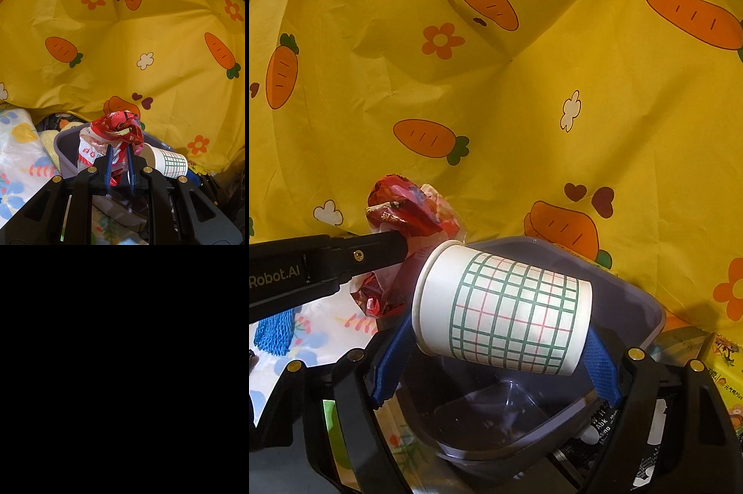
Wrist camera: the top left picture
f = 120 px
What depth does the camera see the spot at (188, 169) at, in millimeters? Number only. 150
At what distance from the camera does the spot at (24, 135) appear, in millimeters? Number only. 213
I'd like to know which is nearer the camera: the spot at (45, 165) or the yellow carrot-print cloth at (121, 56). spot at (45, 165)
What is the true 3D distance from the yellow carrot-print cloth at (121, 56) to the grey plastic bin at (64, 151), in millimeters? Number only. 372
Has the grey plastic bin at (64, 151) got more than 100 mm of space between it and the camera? yes
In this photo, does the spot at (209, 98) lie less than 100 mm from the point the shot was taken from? no
